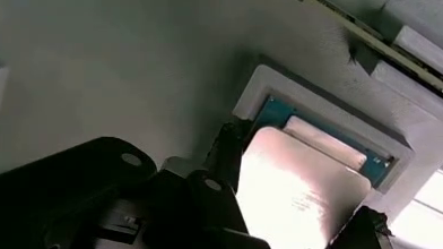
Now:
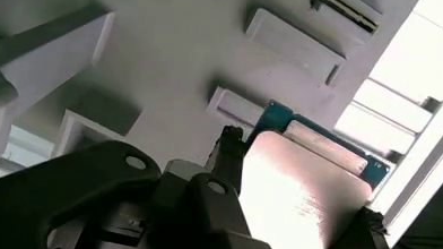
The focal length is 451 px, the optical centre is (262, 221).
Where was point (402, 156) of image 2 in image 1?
out of view
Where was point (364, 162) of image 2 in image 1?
moved
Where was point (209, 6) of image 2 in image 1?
[172, 58]
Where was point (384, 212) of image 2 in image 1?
out of view
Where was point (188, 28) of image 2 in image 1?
[136, 95]
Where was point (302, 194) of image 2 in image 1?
moved
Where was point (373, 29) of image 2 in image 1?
out of view
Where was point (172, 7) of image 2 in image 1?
[106, 60]
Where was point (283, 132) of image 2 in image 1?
moved
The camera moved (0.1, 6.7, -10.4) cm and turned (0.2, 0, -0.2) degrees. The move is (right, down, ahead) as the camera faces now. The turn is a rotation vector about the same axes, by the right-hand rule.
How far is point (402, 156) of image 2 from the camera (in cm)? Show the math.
Same point in image 1: out of view, so can't triangulate
Estimated depth ≈ 30.1 cm
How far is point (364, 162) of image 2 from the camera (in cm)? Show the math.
Same point in image 1: it moved, so can't triangulate
Estimated depth ≈ 14.0 cm
